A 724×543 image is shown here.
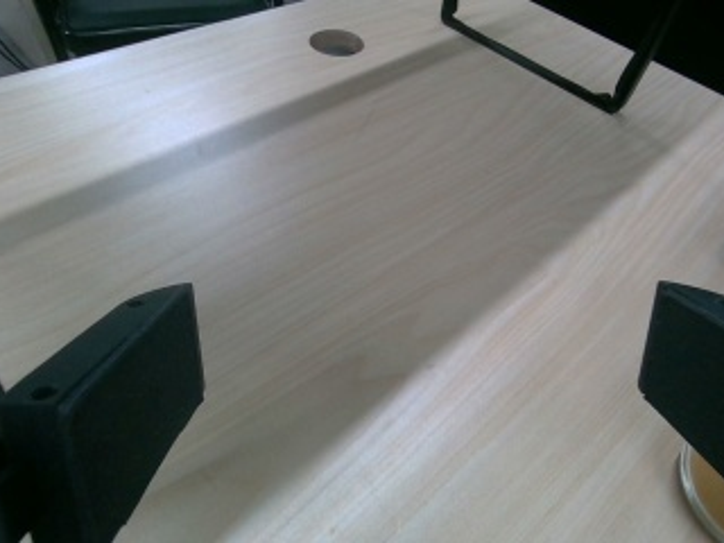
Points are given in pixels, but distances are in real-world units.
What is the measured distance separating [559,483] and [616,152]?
9.55 inches

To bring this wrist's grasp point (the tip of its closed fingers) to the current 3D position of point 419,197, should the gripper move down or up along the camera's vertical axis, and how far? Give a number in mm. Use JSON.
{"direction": "up", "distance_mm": 51}

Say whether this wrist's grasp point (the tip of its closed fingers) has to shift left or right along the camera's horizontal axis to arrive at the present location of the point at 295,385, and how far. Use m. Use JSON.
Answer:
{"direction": "left", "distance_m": 0.041}

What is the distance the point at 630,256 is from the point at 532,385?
0.366 ft

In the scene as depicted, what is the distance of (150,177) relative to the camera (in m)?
0.28

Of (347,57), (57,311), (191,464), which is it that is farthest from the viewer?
(347,57)

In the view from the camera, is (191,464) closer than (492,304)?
Yes

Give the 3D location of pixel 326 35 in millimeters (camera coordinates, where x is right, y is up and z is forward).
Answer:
(-29, 194, 403)

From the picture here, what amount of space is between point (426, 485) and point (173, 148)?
0.24m

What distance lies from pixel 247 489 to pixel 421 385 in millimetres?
83

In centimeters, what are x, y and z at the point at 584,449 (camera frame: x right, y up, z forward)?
(9.5, -7.6, 20.6)

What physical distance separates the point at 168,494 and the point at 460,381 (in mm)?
127

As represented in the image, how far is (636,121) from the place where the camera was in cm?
36.9

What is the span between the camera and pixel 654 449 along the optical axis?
0.684 ft

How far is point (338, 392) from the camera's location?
0.700 feet

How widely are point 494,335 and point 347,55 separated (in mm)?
263

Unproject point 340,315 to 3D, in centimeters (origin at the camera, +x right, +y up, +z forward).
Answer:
(-1.0, -2.1, 23.7)

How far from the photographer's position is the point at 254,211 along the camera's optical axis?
0.27 meters

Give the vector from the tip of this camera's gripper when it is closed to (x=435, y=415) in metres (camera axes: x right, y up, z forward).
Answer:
(0.020, -0.054, 0.097)

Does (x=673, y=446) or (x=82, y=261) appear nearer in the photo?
(x=673, y=446)

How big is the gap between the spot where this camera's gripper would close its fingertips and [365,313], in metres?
0.13

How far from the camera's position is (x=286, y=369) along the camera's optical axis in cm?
21.7

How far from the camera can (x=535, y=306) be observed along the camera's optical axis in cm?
24.9

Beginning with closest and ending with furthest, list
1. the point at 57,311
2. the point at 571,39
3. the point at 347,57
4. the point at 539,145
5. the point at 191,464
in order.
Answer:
the point at 191,464 < the point at 57,311 < the point at 539,145 < the point at 347,57 < the point at 571,39

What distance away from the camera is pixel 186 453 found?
19.1 cm

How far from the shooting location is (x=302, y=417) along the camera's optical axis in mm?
205
